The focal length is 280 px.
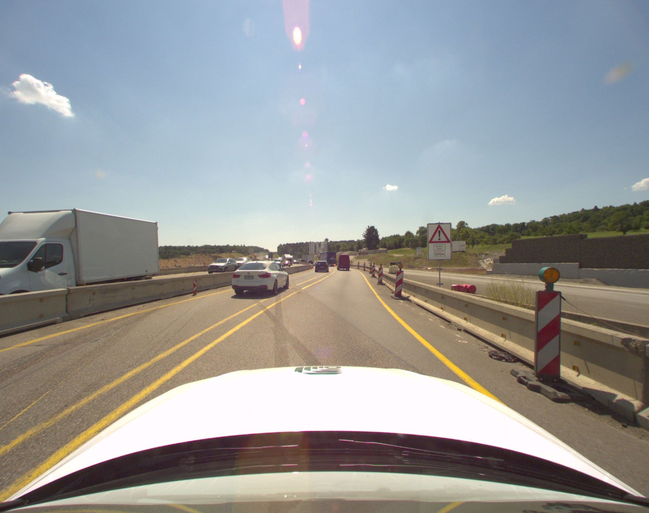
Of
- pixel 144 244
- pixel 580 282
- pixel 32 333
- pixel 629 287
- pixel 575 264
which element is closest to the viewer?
pixel 32 333

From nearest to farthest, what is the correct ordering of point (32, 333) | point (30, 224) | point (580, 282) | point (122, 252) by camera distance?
point (32, 333) → point (30, 224) → point (122, 252) → point (580, 282)

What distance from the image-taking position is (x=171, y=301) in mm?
10269

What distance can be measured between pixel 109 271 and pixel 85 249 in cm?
107

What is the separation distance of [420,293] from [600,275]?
97.4ft

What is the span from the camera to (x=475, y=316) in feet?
20.4

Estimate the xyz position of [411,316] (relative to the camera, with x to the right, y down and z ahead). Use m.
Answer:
(2.44, 1.65, 8.05)

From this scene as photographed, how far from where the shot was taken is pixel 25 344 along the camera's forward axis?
4.91 m

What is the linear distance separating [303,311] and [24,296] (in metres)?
6.34

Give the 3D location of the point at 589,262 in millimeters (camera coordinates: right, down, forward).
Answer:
(26754, 614, 29801)

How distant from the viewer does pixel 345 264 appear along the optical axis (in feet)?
154

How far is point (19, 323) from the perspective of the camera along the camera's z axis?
225 inches

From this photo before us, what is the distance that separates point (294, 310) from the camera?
8527 millimetres

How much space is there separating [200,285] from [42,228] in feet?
20.7

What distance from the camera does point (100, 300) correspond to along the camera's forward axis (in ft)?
26.2

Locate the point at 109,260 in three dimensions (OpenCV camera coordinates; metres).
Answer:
(-7.66, 0.13, 9.80)

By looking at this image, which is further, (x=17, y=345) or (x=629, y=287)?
(x=629, y=287)

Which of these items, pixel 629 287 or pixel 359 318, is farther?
pixel 629 287

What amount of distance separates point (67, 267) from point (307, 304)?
24.4 ft

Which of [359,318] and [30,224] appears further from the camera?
[30,224]

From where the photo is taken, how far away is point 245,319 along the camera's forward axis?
7.19m

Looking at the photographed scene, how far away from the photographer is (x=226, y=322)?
686 centimetres

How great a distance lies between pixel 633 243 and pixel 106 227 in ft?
128
